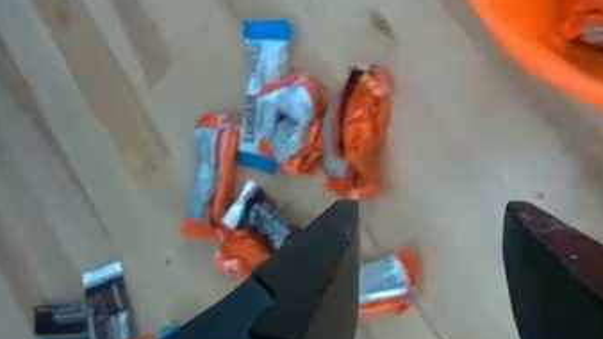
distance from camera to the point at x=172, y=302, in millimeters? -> It's about 426mm away.
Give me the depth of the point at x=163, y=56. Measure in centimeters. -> Its depth is about 42cm.
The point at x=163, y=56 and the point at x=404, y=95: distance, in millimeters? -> Estimated: 183mm.
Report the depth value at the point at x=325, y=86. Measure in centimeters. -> Around 35cm.
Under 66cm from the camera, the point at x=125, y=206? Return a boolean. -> True
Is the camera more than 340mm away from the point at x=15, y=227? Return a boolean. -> True
